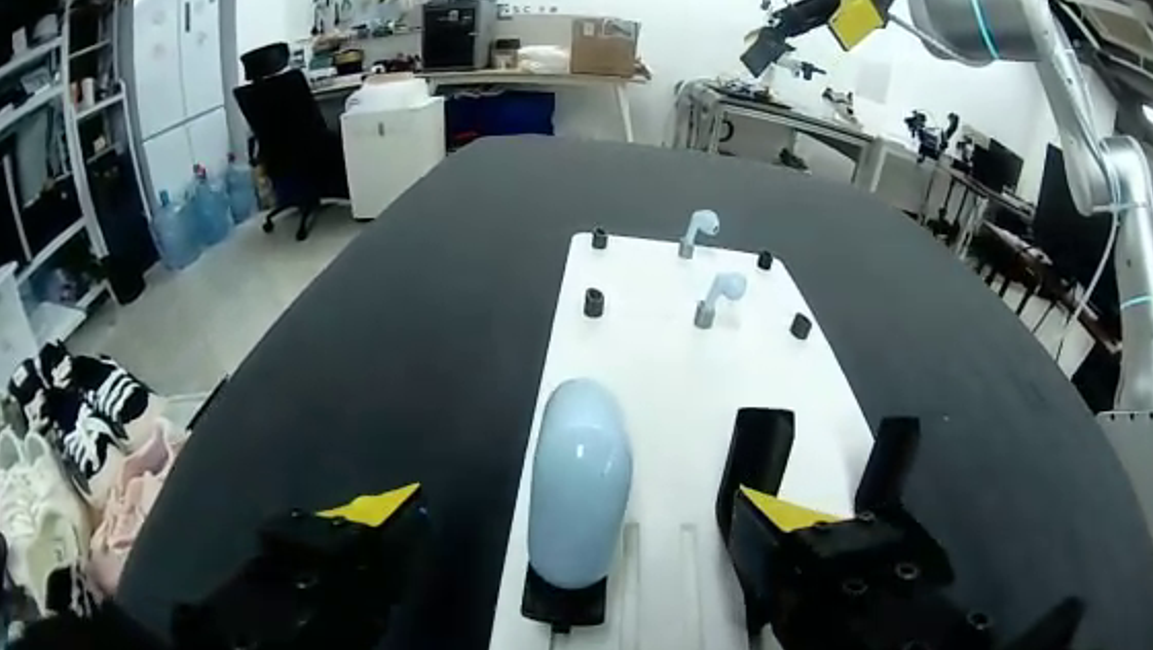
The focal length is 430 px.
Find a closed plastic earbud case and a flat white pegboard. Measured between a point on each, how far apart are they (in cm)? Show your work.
Closed plastic earbud case: pixel (580, 478), depth ≈ 9.2 cm
Flat white pegboard: pixel (662, 350), depth ≈ 21.2 cm
Gap across the image ≈ 4.6 cm
Depth gap = 21.2 - 9.2 = 12.0 cm
Straight-line distance = sqrt(gap across the image^2 + depth gap^2) = sqrt(4.6^2 + 12.0^2) = 12.9 cm
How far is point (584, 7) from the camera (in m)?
2.25
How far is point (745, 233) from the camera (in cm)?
36.3
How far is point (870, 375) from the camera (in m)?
0.22
